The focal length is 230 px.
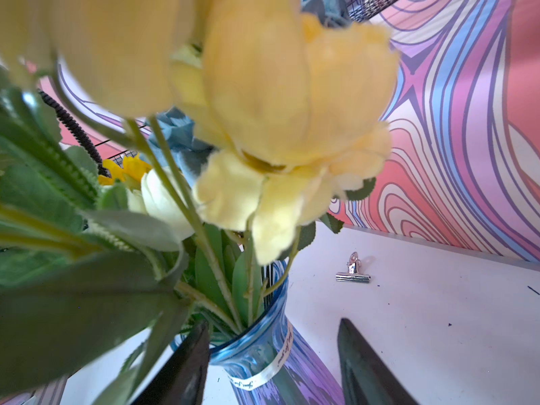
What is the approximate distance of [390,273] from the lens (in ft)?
1.34

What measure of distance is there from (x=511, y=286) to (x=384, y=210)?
0.24 meters

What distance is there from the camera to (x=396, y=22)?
0.35 m

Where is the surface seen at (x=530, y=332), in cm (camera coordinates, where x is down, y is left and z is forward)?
(14.2, -30.6, 25.7)

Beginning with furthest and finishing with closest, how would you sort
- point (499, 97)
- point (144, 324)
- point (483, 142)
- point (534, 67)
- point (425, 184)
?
point (425, 184), point (483, 142), point (499, 97), point (534, 67), point (144, 324)

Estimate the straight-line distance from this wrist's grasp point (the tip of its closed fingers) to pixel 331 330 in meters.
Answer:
0.31

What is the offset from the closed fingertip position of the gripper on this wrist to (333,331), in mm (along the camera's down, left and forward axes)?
(141, -98, 263)

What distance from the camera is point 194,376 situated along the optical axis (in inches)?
3.13

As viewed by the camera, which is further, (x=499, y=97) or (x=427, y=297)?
(x=427, y=297)

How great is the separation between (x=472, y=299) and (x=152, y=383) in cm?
41.3

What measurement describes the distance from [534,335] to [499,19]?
1.152ft

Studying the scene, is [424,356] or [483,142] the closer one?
[424,356]

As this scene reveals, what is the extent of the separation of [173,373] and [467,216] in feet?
1.58

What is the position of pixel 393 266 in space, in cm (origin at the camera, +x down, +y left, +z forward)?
(11.2, -23.1, 41.7)

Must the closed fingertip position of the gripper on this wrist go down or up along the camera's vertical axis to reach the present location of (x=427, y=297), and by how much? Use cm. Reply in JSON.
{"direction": "down", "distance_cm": 8.6}

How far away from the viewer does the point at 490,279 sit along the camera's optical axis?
1.065 feet

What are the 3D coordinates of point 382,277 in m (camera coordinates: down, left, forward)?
(0.128, -0.206, 0.407)

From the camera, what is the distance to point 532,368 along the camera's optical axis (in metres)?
0.23

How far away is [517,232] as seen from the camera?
1.086 feet

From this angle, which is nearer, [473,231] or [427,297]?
[427,297]

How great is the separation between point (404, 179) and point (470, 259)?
0.17 m

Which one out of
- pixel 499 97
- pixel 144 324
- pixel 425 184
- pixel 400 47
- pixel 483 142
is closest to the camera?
pixel 144 324

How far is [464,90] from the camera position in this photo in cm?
31.6

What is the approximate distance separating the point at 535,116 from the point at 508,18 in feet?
0.38

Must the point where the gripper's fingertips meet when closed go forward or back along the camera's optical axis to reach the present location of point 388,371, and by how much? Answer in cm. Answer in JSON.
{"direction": "back", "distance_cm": 3.0}

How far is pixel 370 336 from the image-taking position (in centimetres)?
32.6

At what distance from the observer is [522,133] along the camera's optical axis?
0.28 m
